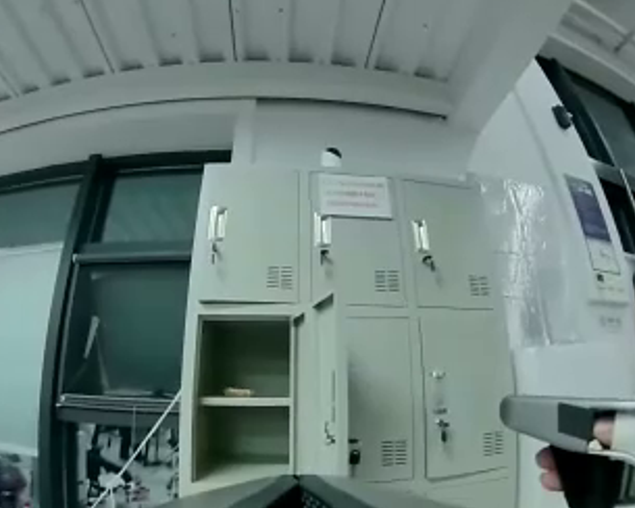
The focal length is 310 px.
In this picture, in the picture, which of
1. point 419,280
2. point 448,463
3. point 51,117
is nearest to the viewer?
point 448,463

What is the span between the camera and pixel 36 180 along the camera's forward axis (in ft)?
5.955

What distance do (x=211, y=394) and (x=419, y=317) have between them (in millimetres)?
649

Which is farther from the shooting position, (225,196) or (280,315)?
(225,196)

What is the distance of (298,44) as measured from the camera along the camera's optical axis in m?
1.709

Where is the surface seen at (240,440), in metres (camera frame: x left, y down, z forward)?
(0.277, 0.653, 0.961)

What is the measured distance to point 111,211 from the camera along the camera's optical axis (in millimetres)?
1847

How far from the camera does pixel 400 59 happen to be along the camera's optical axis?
1.777 meters

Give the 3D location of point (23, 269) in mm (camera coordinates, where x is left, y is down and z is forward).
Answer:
(1823, -5, 1543)

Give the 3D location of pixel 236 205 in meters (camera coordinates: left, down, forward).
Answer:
(0.232, -0.146, 0.907)

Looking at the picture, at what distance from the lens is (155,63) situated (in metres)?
1.669

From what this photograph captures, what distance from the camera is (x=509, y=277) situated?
100.3 cm

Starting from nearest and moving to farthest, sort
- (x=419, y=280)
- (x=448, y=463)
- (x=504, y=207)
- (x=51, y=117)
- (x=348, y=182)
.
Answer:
(x=448, y=463)
(x=419, y=280)
(x=348, y=182)
(x=504, y=207)
(x=51, y=117)

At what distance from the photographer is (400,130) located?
5.960 feet

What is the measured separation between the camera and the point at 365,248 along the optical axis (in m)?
0.902

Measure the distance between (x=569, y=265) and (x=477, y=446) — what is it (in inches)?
38.50

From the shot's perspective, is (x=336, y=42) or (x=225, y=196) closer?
(x=225, y=196)

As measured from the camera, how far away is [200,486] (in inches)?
23.09

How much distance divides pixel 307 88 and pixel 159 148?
966 mm

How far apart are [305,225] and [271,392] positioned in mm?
581

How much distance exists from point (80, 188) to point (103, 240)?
35.5 cm

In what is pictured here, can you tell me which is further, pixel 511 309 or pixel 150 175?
pixel 150 175

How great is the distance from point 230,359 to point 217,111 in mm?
1360
